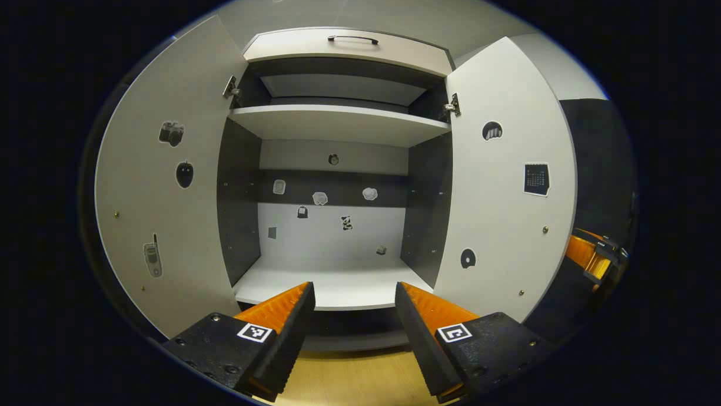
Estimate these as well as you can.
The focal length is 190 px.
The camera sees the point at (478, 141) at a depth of 0.253 m.
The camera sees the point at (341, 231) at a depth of 0.574 m.
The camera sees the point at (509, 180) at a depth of 0.194 m.
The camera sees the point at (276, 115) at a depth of 0.315 m.
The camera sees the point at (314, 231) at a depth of 0.565 m.
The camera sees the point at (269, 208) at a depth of 0.541 m.
